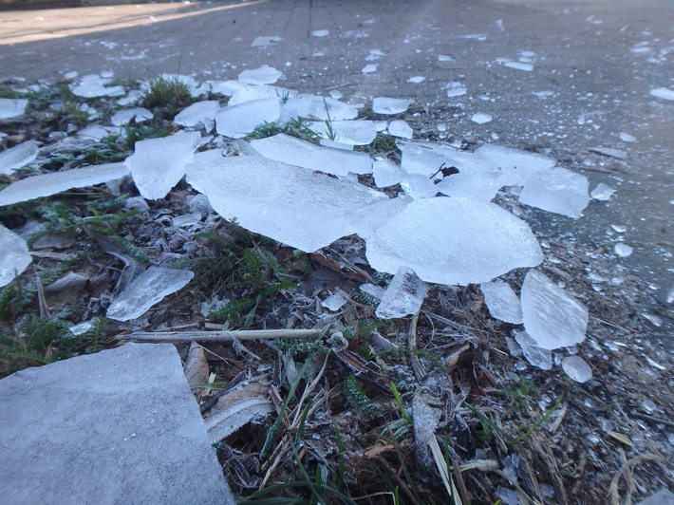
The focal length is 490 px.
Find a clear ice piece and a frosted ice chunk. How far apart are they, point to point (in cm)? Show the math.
Clear ice piece: pixel (454, 241), depth ≈ 42.0 cm
Frosted ice chunk: pixel (282, 199), depth ≈ 44.6 cm
Gap across the image ≈ 15.4 cm
Depth gap = 44.6 - 42.0 = 2.6 cm
Distance = √(gap across the image² + depth gap²) = √(15.4² + 2.6²) = 15.6 cm
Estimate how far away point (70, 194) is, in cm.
50.4
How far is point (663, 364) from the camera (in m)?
0.358
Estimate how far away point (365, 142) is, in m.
0.580
